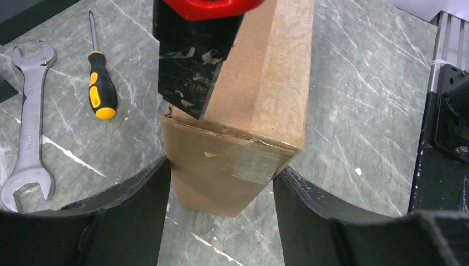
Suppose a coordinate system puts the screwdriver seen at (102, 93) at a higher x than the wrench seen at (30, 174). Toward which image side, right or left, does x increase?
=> right
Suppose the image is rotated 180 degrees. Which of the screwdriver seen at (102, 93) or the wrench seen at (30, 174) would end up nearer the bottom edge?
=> the screwdriver
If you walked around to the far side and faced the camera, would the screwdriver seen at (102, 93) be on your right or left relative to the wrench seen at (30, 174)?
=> left
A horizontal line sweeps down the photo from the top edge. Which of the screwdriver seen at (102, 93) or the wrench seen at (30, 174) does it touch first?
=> the screwdriver
